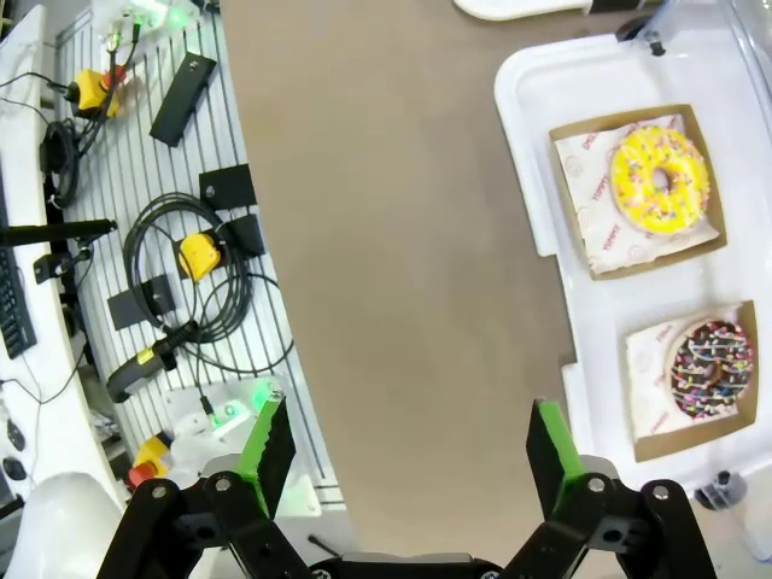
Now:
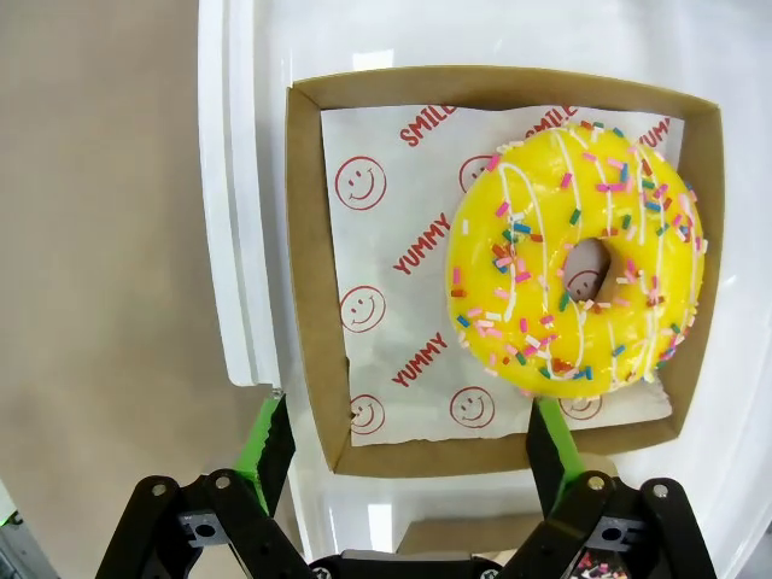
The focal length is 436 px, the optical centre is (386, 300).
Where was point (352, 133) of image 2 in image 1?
[566, 148]
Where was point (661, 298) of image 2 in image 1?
[691, 180]
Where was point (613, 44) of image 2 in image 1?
[646, 92]
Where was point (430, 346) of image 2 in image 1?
[613, 230]
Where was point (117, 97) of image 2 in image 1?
[448, 146]
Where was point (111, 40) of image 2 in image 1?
[435, 119]
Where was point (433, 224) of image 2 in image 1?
[602, 179]
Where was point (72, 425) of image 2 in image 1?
[420, 333]
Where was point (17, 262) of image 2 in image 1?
[383, 238]
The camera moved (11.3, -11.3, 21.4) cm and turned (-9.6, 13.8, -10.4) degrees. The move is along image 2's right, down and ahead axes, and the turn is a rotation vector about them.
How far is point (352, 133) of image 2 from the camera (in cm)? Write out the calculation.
Match in image 1: (566, 148)
Lens distortion: too large to triangulate
Depth ~ 14.1 cm
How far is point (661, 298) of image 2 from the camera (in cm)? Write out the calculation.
Match in image 1: (691, 180)
Lens distortion: too large to triangulate
Depth ~ 12.2 cm
